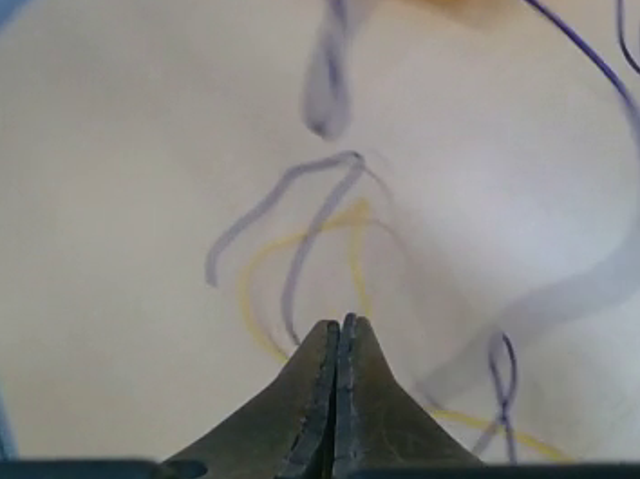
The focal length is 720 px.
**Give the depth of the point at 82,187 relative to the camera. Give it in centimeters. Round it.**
Approximately 44 cm

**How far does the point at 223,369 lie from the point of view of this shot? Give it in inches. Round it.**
Approximately 14 in

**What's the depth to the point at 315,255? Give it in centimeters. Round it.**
Approximately 34 cm

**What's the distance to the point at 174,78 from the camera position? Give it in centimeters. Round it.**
Approximately 44 cm

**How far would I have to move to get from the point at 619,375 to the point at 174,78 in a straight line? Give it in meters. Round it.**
Approximately 0.31 m

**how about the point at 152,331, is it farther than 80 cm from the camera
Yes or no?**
No

